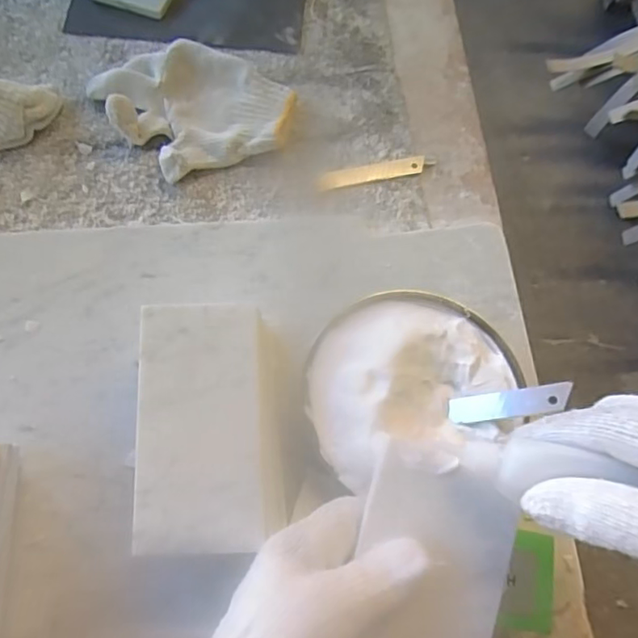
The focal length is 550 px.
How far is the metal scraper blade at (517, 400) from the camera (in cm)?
35.9
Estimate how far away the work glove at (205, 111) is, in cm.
47.9
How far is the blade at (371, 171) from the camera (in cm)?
48.0
